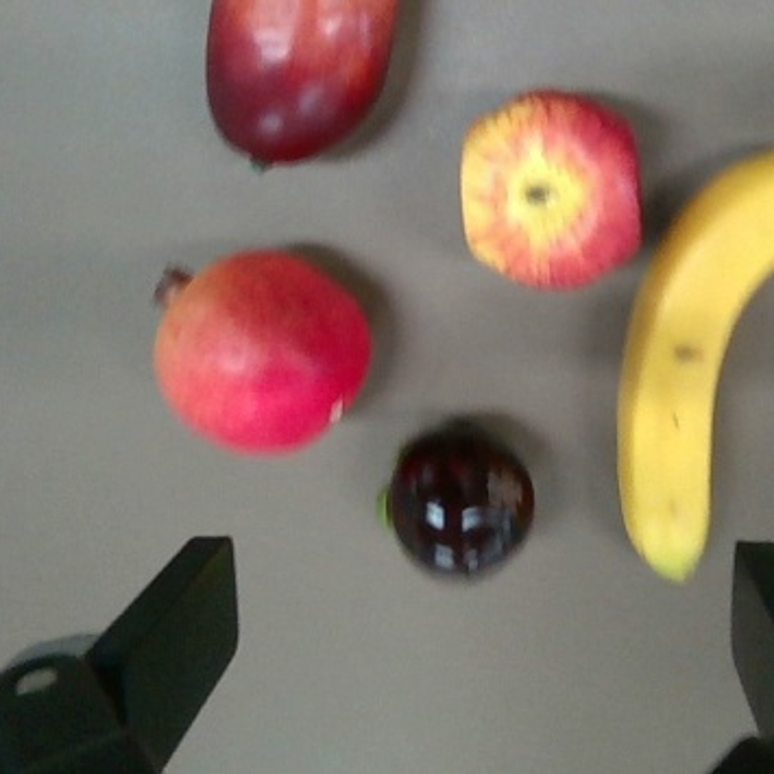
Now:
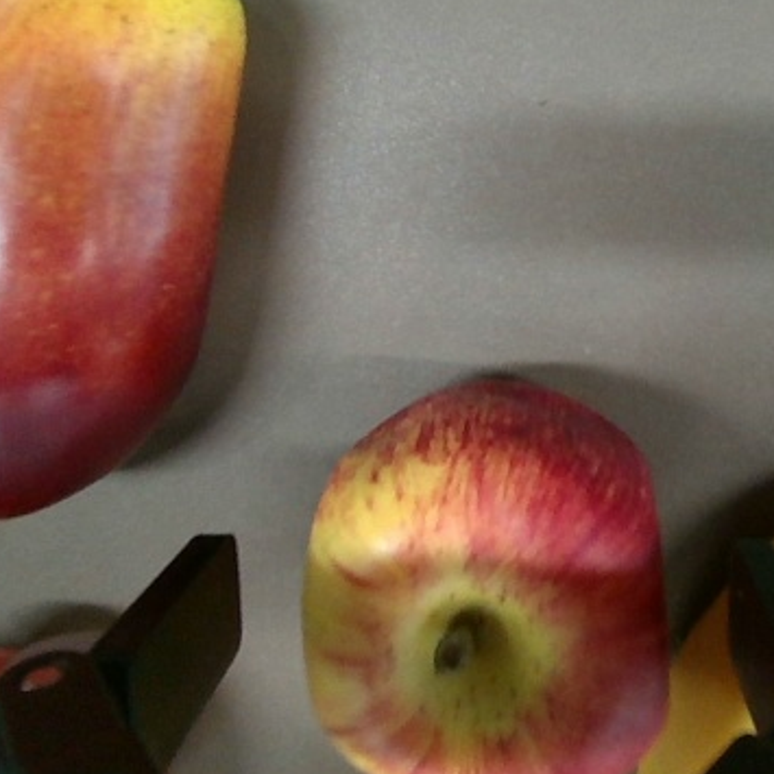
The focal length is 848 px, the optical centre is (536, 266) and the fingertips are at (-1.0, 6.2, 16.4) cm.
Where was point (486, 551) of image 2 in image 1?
[552, 143]
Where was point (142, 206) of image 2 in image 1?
out of view
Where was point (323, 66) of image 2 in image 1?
out of view
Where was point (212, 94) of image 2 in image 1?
out of view
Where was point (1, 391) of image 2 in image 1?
[295, 86]
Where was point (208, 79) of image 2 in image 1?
out of view
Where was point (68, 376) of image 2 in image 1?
[328, 79]
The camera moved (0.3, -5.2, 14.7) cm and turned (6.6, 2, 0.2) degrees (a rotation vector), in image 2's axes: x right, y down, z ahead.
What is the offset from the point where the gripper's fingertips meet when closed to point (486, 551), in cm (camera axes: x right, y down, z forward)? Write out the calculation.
Same point in image 1: (552, 143)
Lens distortion: small
Corrected for the turn = (552, 143) rotated by (-6.6, -2, -0.2) degrees = (522, 242)
Parallax in y = 242 - 551 = -309 px
Pixels from centre = 242 - 266 = -24 px
Depth = (focal length · move down - pixels from centre · move ahead) / parallax = (848 · (-5.2) - (-24) · 14.7) / (-309) = (-4409.6 - (-352.8)) / (-309) = -4056.8 / (-309) = 13.1 cm
Right of the camera = (x - centre x) · depth / focal length = (486 - 536) · 13.1 / 848 = -0.8 cm
Down from the camera = (y - centre y) · depth / focal length = (551 - 266) · 13.1 / 848 = 4.4 cm
From the fingertips = (right, down, depth) - fingertips = (-0.8, 4.4, 13.1) - (-1.0, 6.2, 16.4) = (0.2, -1.8, -3.3) cm
Between the fingers? no
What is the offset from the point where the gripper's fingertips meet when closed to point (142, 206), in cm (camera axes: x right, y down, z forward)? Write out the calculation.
Same point in image 1: out of view, so can't triangulate
Depth by eye ≈ 15.2 cm
Right of the camera = (x - centre x) · depth / focal length = (142 - 536) · 15.2 / 848 = -7.1 cm
Down from the camera = (y - centre y) · depth / focal length = (206 - 266) · 15.2 / 848 = -1.1 cm
From the fingertips = (right, down, depth) - fingertips = (-7.1, -1.1, 15.2) - (-1.0, 6.2, 16.4) = (-6.1, -7.3, -1.2) cm
Between the fingers? no
